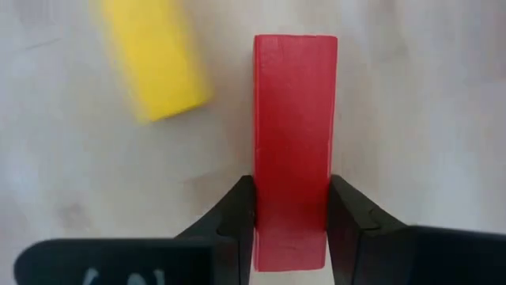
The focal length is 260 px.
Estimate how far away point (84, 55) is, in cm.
10.9
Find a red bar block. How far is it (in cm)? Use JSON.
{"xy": [296, 58], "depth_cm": 8.1}
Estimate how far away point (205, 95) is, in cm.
11.1
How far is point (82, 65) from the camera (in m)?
0.110
